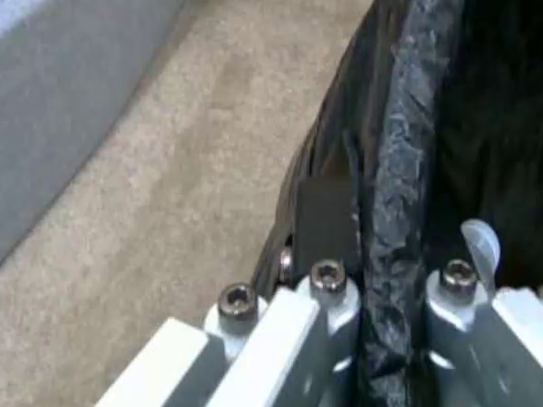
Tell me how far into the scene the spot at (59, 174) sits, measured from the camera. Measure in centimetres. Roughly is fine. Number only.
50
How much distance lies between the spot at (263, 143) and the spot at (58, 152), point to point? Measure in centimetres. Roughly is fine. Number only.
22
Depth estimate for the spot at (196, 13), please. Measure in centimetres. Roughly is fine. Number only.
67
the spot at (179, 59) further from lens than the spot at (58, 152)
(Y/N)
Y.
